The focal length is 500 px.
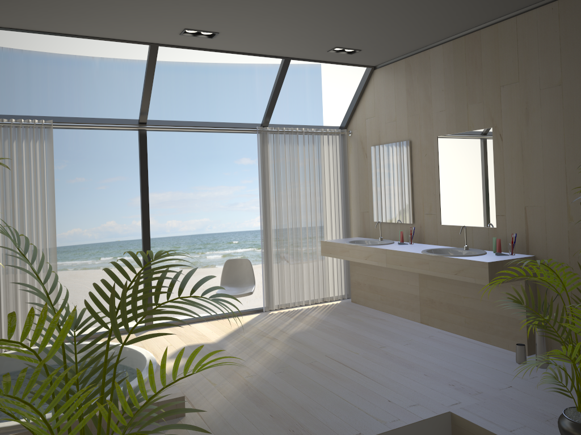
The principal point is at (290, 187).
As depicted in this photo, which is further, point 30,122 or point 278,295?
point 278,295

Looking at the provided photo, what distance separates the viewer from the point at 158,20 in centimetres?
399

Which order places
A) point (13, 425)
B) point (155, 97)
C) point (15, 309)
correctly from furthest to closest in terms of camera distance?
point (155, 97) → point (15, 309) → point (13, 425)

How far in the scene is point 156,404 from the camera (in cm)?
300

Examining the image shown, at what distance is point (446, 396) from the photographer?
3233 millimetres

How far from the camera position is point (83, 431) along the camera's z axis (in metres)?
1.56

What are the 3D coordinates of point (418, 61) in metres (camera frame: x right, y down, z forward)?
(1.30, -1.28, 5.11)

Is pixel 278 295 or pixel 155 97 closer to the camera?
pixel 278 295

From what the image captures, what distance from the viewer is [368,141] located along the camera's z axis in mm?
5889

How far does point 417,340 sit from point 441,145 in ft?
6.05

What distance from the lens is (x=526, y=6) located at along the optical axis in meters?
3.97

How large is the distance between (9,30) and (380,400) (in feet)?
13.0

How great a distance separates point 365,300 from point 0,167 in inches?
157

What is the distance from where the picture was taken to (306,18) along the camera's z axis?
4.08m

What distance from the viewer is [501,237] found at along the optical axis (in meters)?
4.28

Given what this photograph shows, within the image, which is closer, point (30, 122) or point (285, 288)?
point (30, 122)

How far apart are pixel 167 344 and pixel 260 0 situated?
3.09 meters

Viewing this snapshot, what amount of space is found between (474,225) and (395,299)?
4.18 ft

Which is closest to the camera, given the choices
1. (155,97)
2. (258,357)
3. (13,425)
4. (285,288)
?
(13,425)

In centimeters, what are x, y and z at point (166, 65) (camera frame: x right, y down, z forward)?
(-381, -374, 1543)

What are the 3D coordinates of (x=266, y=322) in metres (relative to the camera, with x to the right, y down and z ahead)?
(-0.25, 1.41, 5.25)

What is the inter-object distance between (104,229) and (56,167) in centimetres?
219

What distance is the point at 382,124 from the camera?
566 cm
